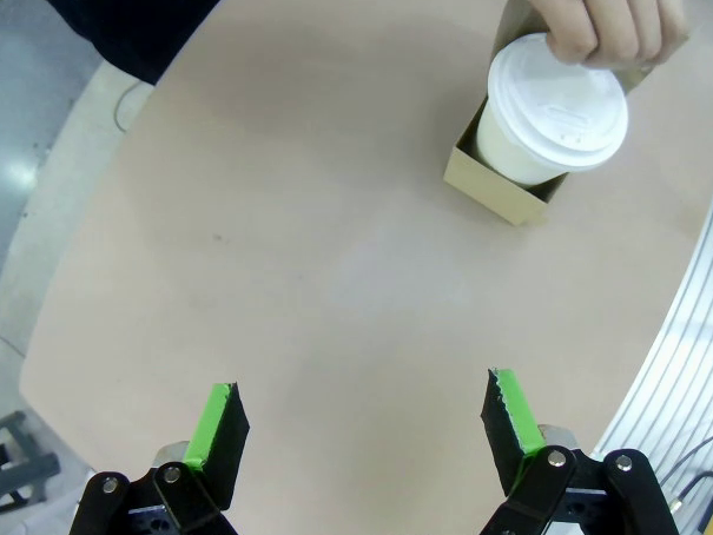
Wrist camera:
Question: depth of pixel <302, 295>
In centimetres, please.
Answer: 39.6 centimetres

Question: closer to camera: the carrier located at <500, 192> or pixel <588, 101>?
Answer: pixel <588, 101>

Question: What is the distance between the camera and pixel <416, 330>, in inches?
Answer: 15.2 inches

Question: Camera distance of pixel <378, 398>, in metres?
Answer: 0.385 metres

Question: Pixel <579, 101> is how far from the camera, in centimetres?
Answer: 20.8 centimetres

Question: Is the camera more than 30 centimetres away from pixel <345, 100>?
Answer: yep

